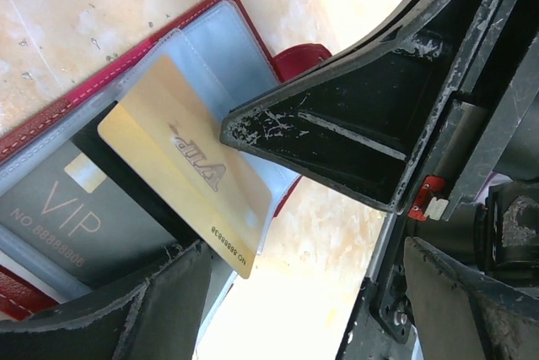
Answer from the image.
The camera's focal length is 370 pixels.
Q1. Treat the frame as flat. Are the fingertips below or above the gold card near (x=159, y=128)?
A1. below

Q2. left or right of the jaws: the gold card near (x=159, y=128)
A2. left

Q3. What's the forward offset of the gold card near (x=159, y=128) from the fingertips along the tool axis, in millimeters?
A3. 22

